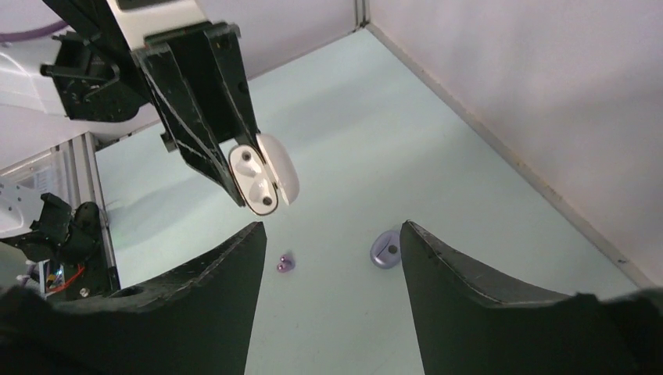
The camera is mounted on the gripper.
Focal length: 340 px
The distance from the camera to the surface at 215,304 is 8.6 cm.
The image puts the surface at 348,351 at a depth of 48.5 cm.
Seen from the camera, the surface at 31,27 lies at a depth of 58.7 cm.
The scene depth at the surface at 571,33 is 42.8 cm.
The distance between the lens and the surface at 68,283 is 57.7 cm.
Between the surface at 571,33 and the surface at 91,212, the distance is 83.7 cm.
